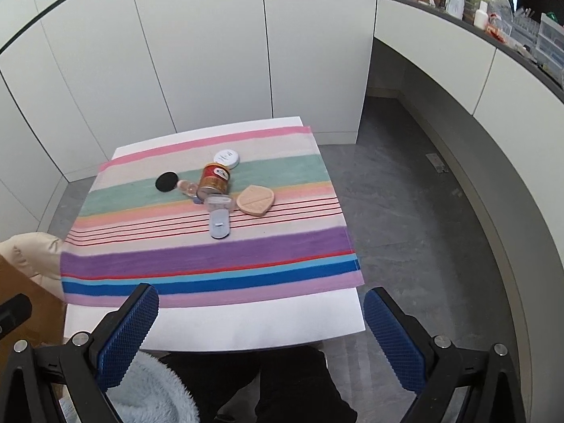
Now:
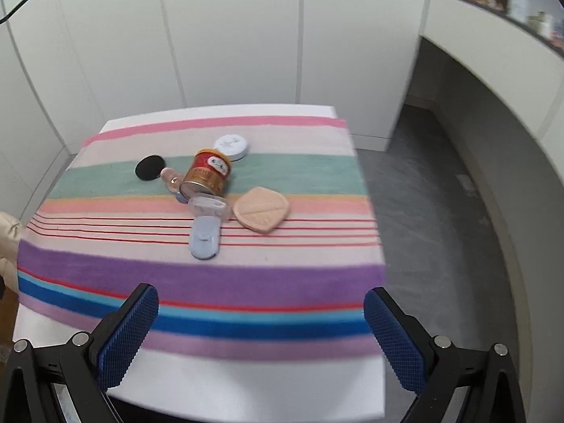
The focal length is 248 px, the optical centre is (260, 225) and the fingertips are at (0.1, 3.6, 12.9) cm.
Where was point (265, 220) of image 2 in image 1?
[260, 207]
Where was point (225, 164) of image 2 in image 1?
[226, 172]
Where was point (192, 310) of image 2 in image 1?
[217, 274]
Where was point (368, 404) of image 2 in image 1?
[351, 321]
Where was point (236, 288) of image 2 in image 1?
[246, 254]
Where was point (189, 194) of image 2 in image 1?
[203, 196]
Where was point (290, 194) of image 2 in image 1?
[275, 187]
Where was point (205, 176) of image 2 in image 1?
[214, 182]
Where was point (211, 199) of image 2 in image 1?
[220, 197]
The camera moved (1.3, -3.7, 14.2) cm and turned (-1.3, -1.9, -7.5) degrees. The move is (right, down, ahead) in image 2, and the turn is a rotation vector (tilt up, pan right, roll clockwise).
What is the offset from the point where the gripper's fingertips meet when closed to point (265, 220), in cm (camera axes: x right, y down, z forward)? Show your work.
In image 1: (260, 207)
Lens distortion: small
Corrected for the turn = (260, 207) rotated by (1.3, 1.9, 7.5) degrees = (271, 202)
Parallax in y = 202 - 220 = -18 px
Pixels from centre = 202 - 225 = -23 px
Depth = (focal length * move down - pixels from centre * move ahead) / parallax = (248 * (-3.7) - (-23) * 14.2) / (-18) = (-917.6 - (-326.6)) / (-18) = -591 / (-18) = 32.8 cm
Right of the camera = (x - centre x) * depth / focal length = (265 - 260) * 32.8 / 248 = 0.7 cm
Down from the camera = (y - centre y) * depth / focal length = (220 - 225) * 32.8 / 248 = -0.7 cm
Offset = (right, down, depth) - fingertips = (0.7, -0.7, 32.8) - (0.1, 3.6, 12.9) = (0.6, -4.3, 19.9) cm
If I closed now, would that point be between the fingertips? no
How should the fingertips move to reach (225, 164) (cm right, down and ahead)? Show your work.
In image 1: (226, 172)
Lens distortion: small
Corrected for the turn = (226, 172) rotated by (1.3, 1.9, 7.5) degrees = (242, 163)
Parallax in x = 242 - 225 = 17 px
Pixels from centre = 242 - 260 = -18 px
Depth = (focal length * move right - pixels from centre * move ahead) / parallax = (248 * 1.3 - (-18) * 14.2) / 17 = (322.4 - (-255.6)) / 17 = 578 / 17 = 34.0 cm
Right of the camera ≈ -5.0 cm
Down from the camera ≈ -8.6 cm
Offset = (right, down, depth) - fingertips = (-5.0, -8.6, 34.0) - (0.1, 3.6, 12.9) = (-5.1, -12.2, 21.1) cm
If I closed now, would that point be between the fingertips? no
